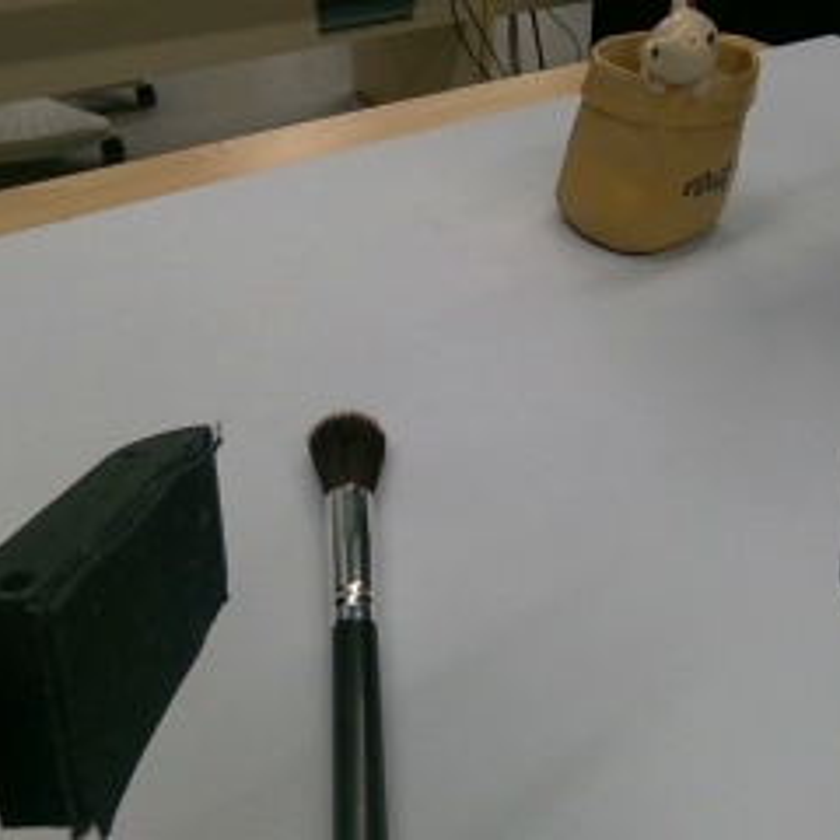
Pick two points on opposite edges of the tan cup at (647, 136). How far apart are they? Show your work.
True size: about 7.5 cm
Edge pixels: (574, 118), (737, 159)
Size in the image = sqrt((737 - 574)^2 + (159 - 118)^2) = 168 px
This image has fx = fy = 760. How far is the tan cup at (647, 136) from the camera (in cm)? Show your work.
Distance from the camera = focal length * true size / size in the image = 760 * 7.5 / 168 = 33.9 cm
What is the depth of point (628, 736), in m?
0.187
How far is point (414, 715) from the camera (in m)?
0.190
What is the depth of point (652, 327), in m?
0.314
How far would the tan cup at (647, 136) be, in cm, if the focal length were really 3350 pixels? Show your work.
Distance from the camera = focal length * true size / size in the image = 3350 * 7.5 / 168 = 149.6 cm
